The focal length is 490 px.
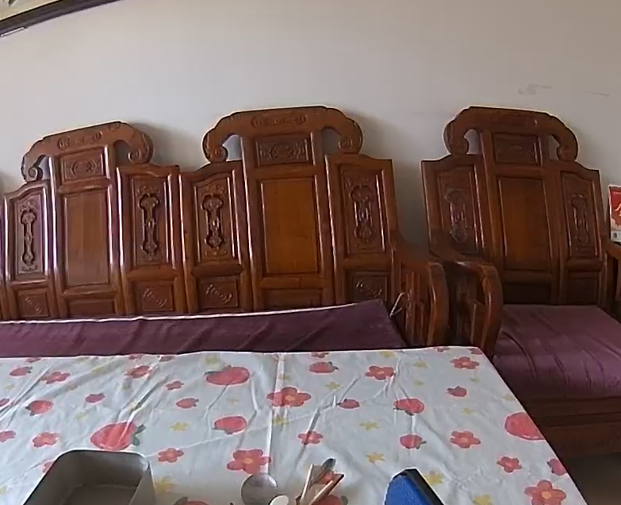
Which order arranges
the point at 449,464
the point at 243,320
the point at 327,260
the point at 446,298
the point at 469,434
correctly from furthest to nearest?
the point at 327,260, the point at 243,320, the point at 446,298, the point at 469,434, the point at 449,464

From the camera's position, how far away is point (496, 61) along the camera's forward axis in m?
1.556

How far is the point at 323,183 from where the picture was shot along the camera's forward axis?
61.72 inches

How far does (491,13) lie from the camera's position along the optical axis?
60.01 inches

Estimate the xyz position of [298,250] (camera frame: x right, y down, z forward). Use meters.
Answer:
(-0.038, -0.006, 1.565)

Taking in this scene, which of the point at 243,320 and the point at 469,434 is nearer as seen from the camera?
the point at 469,434

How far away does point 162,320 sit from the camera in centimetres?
146.5

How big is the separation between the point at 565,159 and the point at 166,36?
4.699 ft

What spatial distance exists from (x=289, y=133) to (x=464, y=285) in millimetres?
746

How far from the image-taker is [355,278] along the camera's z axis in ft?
5.114

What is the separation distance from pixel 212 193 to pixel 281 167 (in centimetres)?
24.1

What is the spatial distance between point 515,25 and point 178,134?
1.286 meters

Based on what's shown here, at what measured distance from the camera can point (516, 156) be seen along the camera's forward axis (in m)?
1.561

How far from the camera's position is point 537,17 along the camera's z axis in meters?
1.521

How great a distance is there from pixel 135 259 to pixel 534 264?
1.353m

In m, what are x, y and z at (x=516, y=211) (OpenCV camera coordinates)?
(0.706, -0.160, 1.559)

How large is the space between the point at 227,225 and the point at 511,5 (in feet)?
4.344

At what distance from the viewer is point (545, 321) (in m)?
1.330

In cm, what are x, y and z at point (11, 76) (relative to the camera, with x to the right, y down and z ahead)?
(-108.5, -73.8, 155.1)

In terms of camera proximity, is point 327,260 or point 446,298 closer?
point 446,298

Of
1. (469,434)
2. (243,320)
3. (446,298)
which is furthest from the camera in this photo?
(243,320)

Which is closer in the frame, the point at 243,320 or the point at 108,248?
the point at 243,320

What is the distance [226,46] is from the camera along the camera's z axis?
155.5 centimetres
